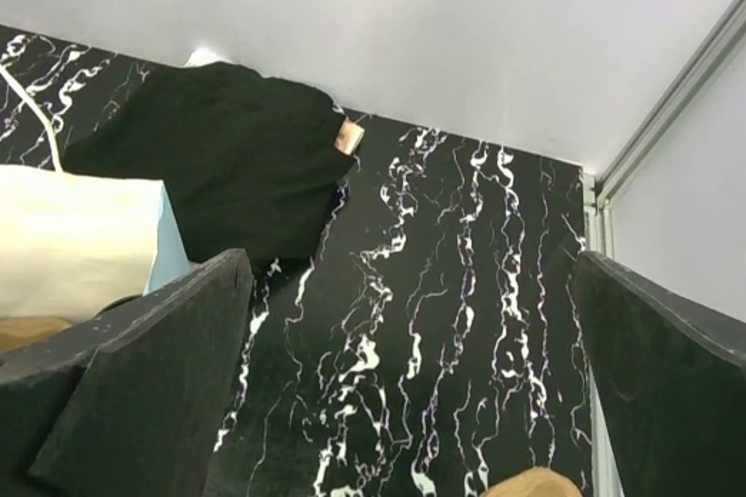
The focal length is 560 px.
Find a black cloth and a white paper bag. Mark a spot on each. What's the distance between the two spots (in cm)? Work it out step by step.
Black cloth: pixel (237, 143), depth ≈ 67.1 cm
White paper bag: pixel (50, 243), depth ≈ 44.5 cm
Difference in the image plane ≈ 12.6 cm
Depth difference = 67.1 - 44.5 = 22.6 cm
Distance = sqrt(difference in the image plane^2 + depth difference^2) = sqrt(12.6^2 + 22.6^2) = 25.9 cm
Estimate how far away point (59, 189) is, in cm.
38.6
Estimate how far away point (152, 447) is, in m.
0.092
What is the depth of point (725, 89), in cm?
61.3
